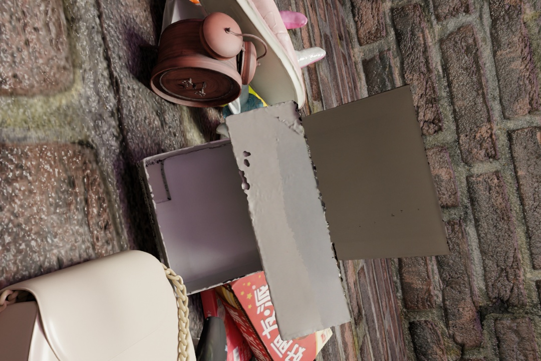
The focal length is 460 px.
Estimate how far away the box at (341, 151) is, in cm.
49.5
